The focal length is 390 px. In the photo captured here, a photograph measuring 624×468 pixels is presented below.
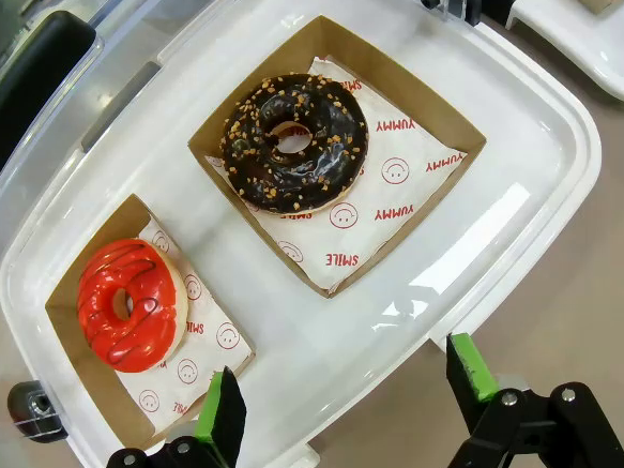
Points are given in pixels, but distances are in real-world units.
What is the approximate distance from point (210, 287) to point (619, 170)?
303 millimetres

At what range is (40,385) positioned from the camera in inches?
9.76

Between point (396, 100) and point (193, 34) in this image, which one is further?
point (193, 34)

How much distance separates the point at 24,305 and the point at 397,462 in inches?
13.02

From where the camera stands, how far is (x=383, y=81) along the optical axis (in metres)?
0.241

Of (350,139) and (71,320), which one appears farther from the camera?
(71,320)

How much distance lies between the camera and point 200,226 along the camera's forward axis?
26.2cm

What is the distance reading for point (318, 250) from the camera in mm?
244

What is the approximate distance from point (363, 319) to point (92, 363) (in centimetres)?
20.3

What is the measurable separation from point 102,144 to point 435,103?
26.0 cm

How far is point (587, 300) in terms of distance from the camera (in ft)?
0.693

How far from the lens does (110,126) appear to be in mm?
287

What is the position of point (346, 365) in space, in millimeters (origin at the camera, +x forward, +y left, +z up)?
(231, -21, -81)

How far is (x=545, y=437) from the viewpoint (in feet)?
0.281

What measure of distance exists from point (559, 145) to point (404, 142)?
107 millimetres

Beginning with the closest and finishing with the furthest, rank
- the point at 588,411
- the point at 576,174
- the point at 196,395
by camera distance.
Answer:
1. the point at 588,411
2. the point at 576,174
3. the point at 196,395

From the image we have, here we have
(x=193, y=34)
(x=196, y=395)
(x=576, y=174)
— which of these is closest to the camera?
(x=576, y=174)

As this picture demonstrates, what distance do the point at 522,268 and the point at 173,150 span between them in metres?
0.250

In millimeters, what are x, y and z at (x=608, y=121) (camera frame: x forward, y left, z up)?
(220, -221, 83)

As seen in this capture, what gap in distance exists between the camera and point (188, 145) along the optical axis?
0.244 metres

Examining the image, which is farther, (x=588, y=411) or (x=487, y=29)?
(x=487, y=29)

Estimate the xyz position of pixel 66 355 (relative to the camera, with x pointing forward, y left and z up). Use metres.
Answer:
(0.241, 0.183, -0.091)

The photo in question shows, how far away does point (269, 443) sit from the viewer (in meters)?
0.223
